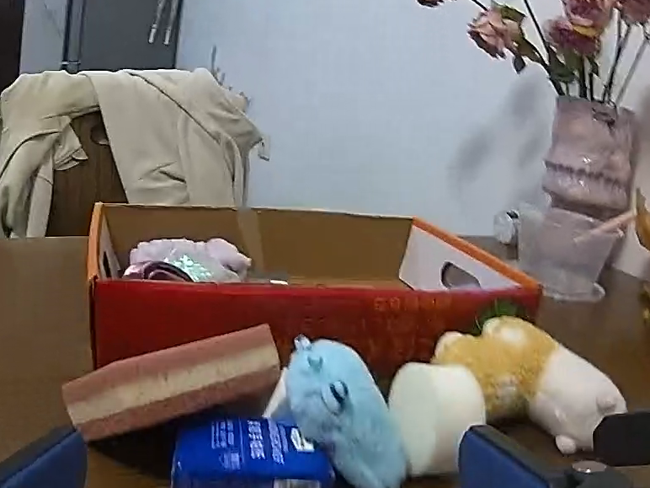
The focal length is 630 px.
Operator: Which way sideways should the plush at <523, 372> move so that it sits halfway across the photo horizontally?
Robot: left
Operator: With the box at <327, 296> as the goal, is the required motion of the plush at <523, 372> to the left or to the right in the image?
Robot: left
Operator: The box at <327, 296> won't move. To reach it, does the blue toy at <336, 402> go up or down in the image?
Robot: up
Operator: The plush at <523, 372> stays put; if you carried the blue toy at <336, 402> there, would you move it right or left across the image?
Robot: right
